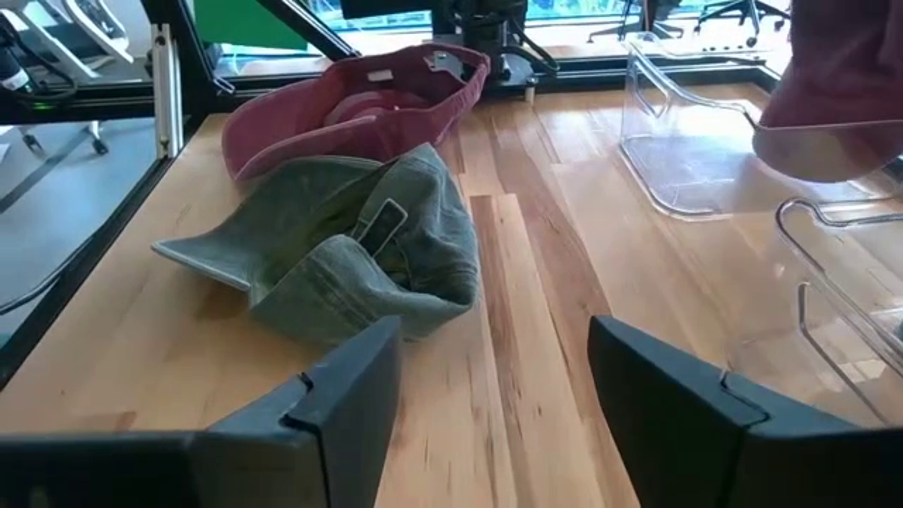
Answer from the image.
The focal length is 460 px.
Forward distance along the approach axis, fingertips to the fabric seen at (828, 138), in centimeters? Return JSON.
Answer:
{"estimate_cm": 27.4}
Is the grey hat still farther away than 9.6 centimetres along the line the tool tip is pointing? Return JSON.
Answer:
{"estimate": true}
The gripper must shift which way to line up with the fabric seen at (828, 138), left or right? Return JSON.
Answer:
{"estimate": "right"}
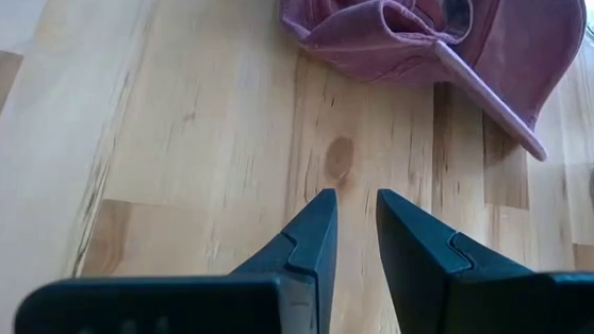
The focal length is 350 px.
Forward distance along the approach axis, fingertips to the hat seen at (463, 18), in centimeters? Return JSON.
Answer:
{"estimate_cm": 14.9}
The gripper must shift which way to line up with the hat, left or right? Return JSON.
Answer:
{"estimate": "right"}
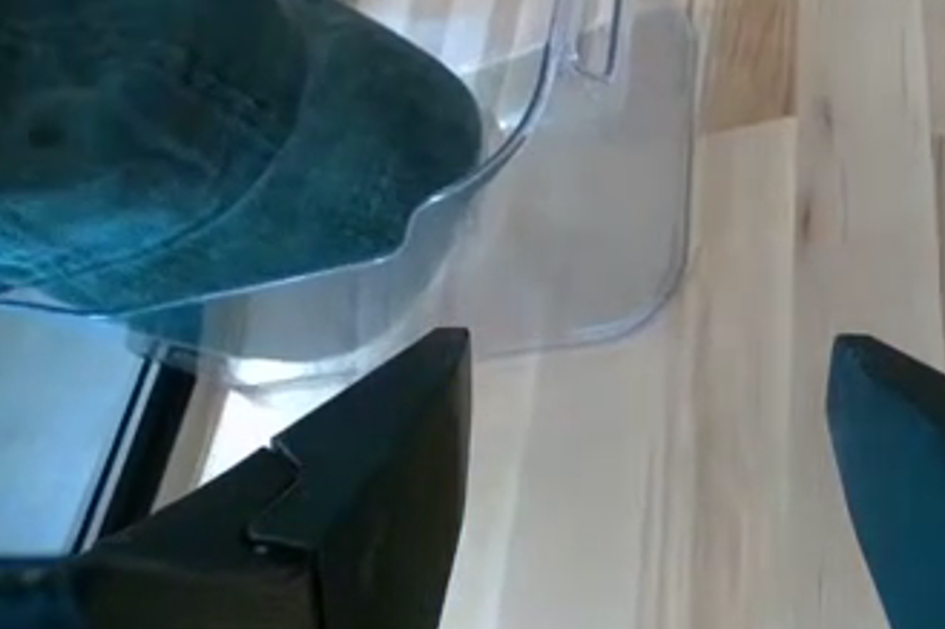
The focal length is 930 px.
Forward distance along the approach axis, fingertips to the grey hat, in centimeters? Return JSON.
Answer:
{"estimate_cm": 18.1}
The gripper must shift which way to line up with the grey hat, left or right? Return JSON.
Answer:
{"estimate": "left"}
